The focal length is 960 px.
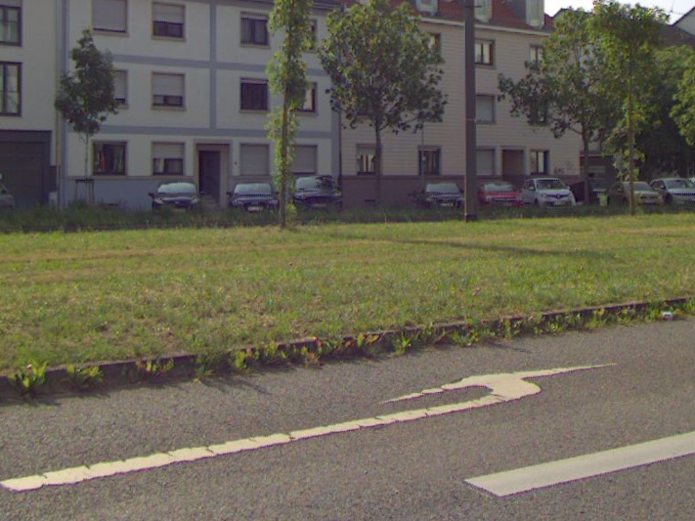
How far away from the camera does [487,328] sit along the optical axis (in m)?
8.54

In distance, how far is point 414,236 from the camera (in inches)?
707

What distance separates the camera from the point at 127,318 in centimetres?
781

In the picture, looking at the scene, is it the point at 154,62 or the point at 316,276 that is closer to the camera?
the point at 316,276

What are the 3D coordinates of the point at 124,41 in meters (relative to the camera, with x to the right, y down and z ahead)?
(-9.86, -9.23, 41.22)

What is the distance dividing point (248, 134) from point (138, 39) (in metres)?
7.06

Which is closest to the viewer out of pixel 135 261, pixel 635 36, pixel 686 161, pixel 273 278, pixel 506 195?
pixel 273 278

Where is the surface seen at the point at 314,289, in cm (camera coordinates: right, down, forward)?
(-34, 26, 947)

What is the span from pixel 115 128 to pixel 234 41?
24.1 feet

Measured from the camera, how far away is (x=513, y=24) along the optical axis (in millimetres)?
55819

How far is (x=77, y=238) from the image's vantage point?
1656 cm

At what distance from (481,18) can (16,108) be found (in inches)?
1076

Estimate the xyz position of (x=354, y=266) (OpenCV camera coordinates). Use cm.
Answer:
(7, 6, 1142)

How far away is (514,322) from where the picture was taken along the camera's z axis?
28.9ft

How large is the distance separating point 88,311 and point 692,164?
70759mm

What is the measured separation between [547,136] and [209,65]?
23665mm

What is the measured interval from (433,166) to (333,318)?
1803 inches

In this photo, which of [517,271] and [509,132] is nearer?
[517,271]

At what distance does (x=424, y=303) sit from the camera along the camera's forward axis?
878 centimetres

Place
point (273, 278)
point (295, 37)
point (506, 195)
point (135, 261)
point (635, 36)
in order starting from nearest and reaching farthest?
point (273, 278), point (135, 261), point (295, 37), point (635, 36), point (506, 195)

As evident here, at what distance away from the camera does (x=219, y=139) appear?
44874 millimetres

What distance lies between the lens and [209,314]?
8060 millimetres
